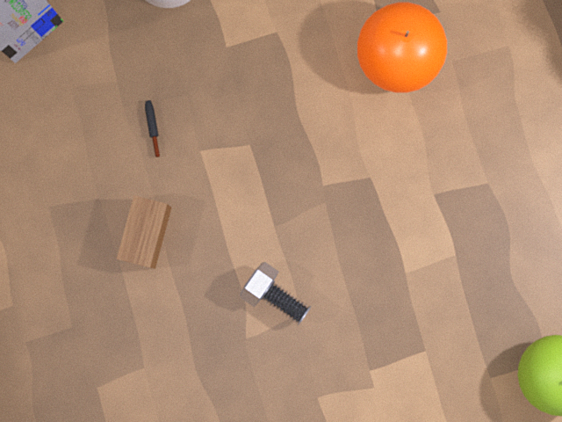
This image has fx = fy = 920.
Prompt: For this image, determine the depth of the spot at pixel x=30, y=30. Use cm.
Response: 76.6

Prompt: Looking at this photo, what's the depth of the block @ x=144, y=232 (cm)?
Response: 75.0

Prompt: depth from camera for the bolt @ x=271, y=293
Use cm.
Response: 74.8

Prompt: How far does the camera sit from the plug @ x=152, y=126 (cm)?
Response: 78.0

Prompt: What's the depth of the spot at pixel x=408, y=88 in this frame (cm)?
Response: 74.3

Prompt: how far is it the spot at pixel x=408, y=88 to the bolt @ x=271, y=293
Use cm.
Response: 20.0

